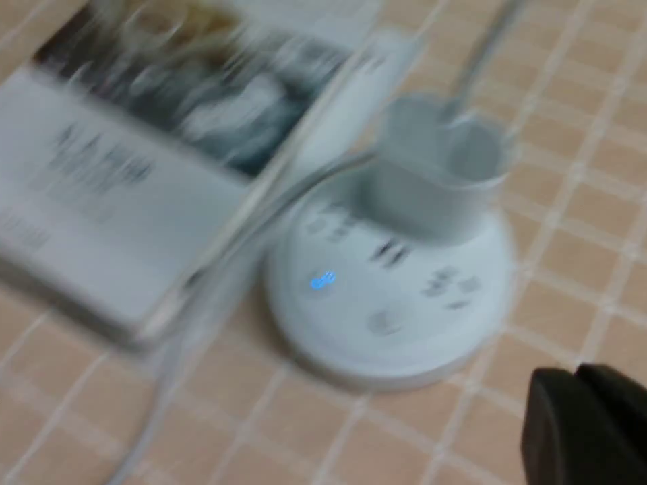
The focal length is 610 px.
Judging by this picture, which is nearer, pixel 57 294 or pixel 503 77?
pixel 57 294

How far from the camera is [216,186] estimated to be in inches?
14.09

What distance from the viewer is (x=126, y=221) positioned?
35.2 cm

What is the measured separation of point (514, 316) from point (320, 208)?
12.6cm

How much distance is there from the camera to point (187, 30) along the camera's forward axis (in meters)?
0.42

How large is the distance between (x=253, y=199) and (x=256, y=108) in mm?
60

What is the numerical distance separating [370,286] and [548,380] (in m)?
0.22

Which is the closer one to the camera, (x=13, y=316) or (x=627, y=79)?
(x=13, y=316)

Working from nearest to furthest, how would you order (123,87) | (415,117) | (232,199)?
1. (415,117)
2. (232,199)
3. (123,87)

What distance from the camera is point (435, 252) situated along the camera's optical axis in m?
0.33

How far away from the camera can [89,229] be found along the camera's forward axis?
1.151ft

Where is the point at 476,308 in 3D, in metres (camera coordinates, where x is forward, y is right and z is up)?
(0.314, 0.079, -0.035)

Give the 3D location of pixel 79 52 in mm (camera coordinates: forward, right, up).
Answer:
(422, -163, 128)

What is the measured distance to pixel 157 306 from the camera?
1.090 feet

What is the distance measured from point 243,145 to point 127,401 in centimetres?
16.0

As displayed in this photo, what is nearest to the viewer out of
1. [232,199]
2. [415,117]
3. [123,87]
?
[415,117]

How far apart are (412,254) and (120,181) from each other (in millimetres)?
176

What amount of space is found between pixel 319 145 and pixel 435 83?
0.10m

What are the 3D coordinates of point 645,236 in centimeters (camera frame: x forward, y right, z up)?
(36.1, 19.3, 0.4)

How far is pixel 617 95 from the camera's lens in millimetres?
414

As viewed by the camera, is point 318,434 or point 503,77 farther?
point 503,77

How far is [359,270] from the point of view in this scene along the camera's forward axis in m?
0.33

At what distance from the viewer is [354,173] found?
0.36 meters
